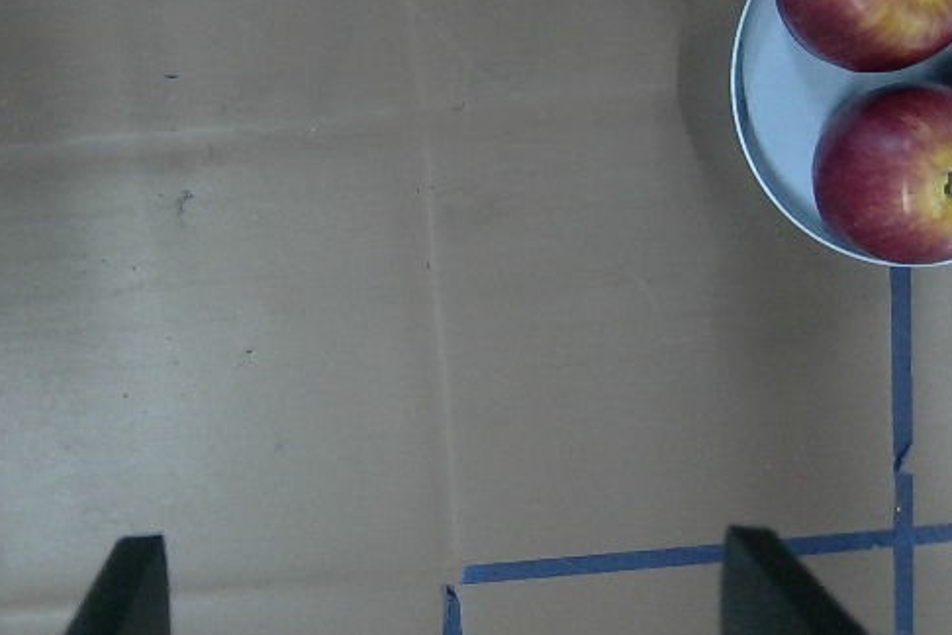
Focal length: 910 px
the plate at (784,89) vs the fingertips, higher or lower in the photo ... Higher.
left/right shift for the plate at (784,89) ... 18.3 cm right.
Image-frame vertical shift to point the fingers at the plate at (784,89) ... Up.
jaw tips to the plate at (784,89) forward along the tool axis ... 28.8 cm.
